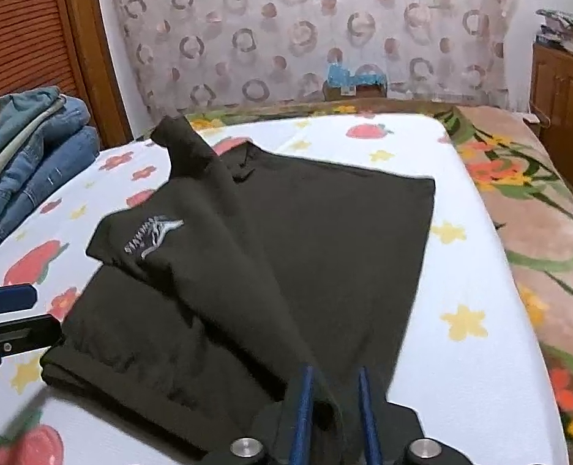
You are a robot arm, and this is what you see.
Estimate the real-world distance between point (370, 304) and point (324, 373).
0.2 ft
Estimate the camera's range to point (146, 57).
6.8 ft
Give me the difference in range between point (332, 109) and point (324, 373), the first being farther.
4.0 ft
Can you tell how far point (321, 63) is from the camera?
6.4 ft
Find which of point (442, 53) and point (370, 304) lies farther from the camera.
Point (442, 53)
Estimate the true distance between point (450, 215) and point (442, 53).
6.1 ft
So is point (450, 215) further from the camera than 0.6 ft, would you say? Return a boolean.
True
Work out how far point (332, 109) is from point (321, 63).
2.4 ft
